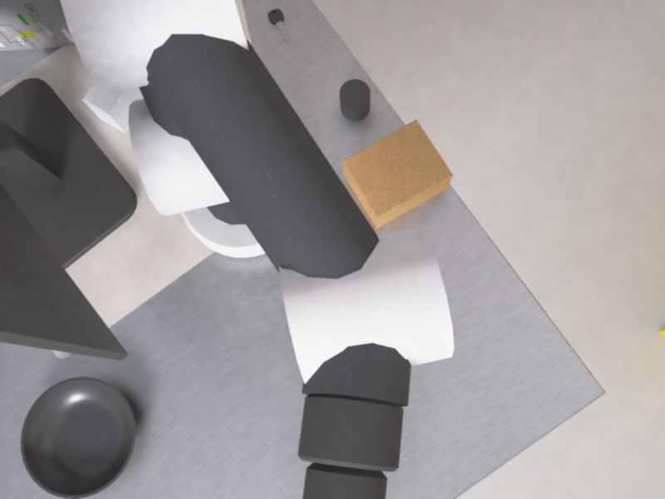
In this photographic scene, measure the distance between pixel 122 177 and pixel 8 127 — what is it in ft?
0.40

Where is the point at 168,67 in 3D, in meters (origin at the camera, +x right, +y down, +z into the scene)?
(-0.113, -0.125, 0.433)

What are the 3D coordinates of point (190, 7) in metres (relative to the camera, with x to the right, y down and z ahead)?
(-0.094, -0.160, 0.418)

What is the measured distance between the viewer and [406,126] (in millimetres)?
668

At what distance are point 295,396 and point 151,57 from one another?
36.8cm

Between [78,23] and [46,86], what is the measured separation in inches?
14.46

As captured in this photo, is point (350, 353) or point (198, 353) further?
point (198, 353)

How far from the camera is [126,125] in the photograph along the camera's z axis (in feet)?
2.37

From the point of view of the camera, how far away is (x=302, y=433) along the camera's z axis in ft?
1.46

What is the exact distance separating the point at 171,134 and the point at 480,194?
45.54 inches

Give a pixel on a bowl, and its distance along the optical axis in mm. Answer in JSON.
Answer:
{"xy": [77, 437], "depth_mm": 651}

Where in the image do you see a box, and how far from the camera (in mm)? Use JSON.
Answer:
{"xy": [396, 173], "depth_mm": 657}

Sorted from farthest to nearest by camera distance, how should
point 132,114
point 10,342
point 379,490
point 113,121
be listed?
point 113,121 > point 132,114 > point 379,490 > point 10,342

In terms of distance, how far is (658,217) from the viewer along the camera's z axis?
1512 mm

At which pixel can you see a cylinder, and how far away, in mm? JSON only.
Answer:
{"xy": [355, 100], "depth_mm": 688}

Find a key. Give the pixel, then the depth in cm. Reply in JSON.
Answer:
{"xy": [278, 22], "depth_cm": 75.1}

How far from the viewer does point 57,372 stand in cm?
67.2

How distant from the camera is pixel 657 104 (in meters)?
1.58

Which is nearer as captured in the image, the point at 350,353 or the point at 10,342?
the point at 10,342

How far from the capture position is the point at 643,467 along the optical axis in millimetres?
1386

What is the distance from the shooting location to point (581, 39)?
1629 mm
